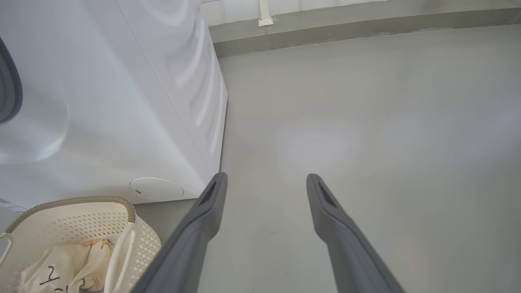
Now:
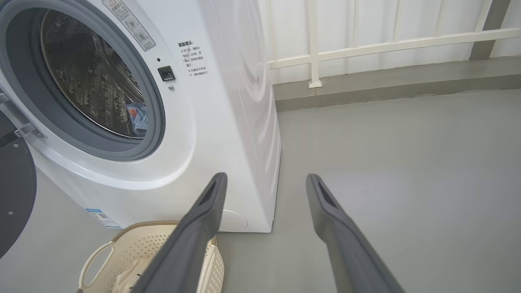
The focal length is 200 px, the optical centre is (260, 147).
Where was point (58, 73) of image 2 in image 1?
out of view
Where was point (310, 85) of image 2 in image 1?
[259, 23]
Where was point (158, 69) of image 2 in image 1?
out of view
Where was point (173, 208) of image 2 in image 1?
[81, 181]
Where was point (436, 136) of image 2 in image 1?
[390, 76]
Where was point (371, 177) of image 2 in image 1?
[324, 124]
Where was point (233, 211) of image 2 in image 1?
[160, 177]
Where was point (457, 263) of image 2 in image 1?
[407, 205]
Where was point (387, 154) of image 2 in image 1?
[341, 98]
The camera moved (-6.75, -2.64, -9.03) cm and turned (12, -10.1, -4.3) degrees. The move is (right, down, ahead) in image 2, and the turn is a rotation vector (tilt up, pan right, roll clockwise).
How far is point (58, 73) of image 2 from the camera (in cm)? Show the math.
Same point in image 1: out of view, so can't triangulate
Depth: about 43.9 cm
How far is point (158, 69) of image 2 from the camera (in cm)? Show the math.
Same point in image 1: out of view, so can't triangulate
Depth: about 30.4 cm
